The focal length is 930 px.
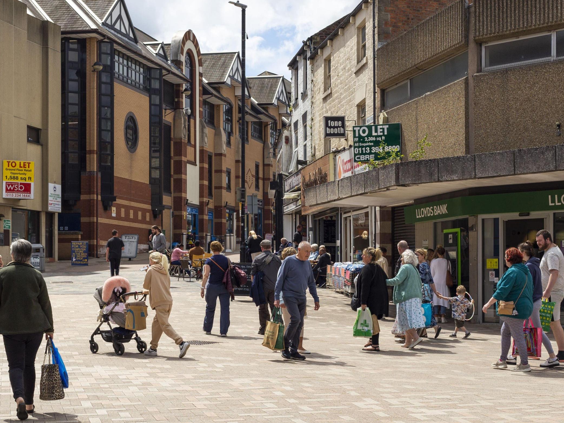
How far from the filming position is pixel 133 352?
1429 cm

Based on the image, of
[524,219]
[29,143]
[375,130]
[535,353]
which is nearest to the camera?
[535,353]

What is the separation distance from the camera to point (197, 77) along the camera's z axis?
6430cm

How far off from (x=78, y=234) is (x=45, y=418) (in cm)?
4087

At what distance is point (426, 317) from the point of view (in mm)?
15949

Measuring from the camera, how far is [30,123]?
40.6 m

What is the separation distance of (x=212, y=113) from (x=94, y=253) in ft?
79.3

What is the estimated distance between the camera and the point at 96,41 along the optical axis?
48798mm

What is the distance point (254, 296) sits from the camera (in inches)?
661

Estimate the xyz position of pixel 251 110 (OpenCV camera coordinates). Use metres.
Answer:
(-2.44, -8.10, 75.56)

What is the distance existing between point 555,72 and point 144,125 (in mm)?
38946

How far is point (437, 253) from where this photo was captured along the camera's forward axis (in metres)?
17.5

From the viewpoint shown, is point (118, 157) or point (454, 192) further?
point (118, 157)

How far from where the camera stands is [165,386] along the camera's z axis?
34.6 feet

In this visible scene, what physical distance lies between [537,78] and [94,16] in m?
35.5

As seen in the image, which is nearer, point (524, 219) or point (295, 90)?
point (524, 219)

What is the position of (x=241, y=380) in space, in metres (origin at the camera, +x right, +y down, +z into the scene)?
(-0.48, 2.00, 10.99)

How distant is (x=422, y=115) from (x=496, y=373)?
41.8 feet

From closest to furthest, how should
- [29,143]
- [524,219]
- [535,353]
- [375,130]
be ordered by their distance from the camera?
[535,353] → [524,219] → [375,130] → [29,143]

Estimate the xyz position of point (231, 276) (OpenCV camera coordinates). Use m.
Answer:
(-0.90, 1.17, 16.79)

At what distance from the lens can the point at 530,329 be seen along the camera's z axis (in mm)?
12799

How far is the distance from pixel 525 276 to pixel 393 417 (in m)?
4.08
